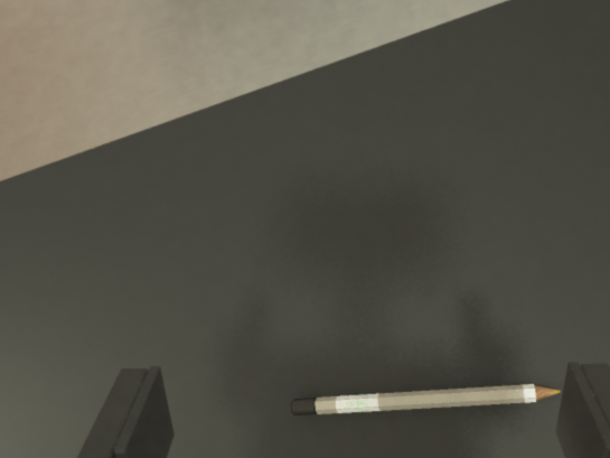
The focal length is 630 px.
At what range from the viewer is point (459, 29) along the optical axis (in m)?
0.395

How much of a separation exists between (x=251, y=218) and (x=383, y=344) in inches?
4.60

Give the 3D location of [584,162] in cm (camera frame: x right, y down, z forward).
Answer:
(16.1, -3.8, 34.8)

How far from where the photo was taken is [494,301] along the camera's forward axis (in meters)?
0.343

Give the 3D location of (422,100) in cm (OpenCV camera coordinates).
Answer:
(7.4, -8.1, 38.9)

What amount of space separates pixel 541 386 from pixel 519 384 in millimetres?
12

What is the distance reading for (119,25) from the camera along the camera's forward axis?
5.773 feet

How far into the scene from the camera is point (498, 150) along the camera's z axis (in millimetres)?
366

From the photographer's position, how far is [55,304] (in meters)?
0.430

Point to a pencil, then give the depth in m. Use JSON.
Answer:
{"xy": [421, 399], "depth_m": 0.333}

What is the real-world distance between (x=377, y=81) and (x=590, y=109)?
0.131 metres

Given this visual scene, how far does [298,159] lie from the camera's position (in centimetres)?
40.5

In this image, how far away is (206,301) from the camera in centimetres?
39.7

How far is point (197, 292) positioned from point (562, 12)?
0.287 meters

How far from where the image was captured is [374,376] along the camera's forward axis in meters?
0.353
